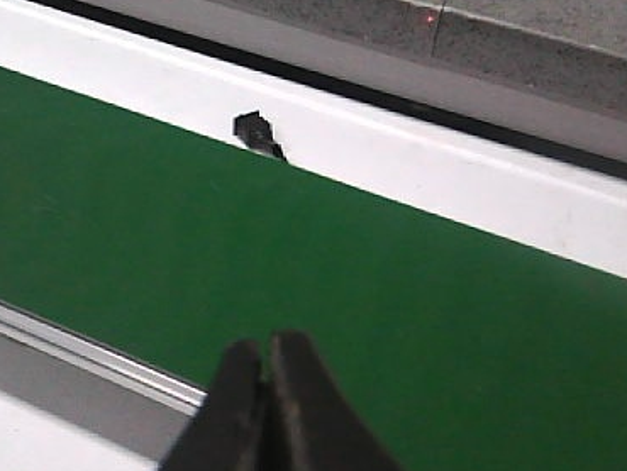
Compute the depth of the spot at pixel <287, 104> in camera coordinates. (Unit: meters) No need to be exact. 0.61 meters
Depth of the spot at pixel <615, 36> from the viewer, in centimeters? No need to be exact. 53 centimeters
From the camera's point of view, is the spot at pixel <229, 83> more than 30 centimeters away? yep
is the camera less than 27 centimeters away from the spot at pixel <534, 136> nope
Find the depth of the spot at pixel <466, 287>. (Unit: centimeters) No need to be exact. 40 centimeters
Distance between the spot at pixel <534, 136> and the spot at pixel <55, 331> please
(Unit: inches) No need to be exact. 15 inches
